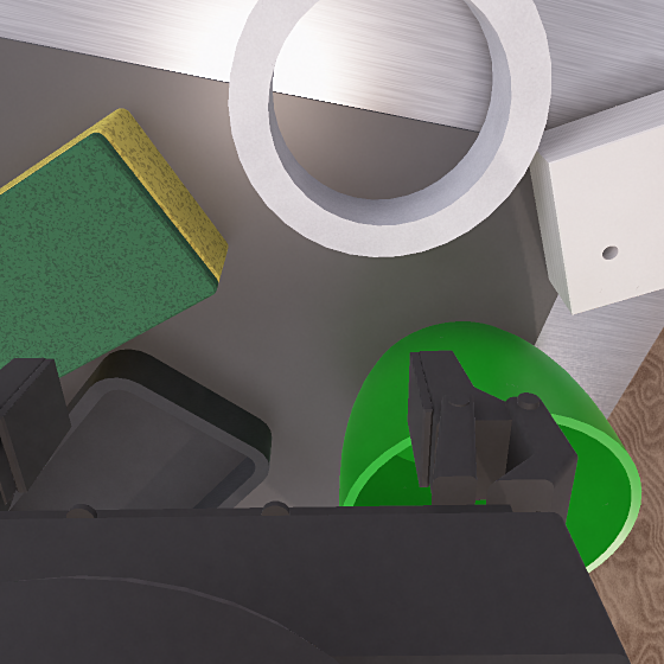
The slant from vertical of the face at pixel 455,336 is 16°.
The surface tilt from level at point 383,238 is 0°.
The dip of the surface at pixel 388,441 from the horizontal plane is 89°.
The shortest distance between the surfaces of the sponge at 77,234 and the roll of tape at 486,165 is 2.8 centimeters.
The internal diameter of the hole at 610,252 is 0.6 centimeters.
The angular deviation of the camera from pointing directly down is 34°.
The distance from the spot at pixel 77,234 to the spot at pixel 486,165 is 13.7 centimeters.
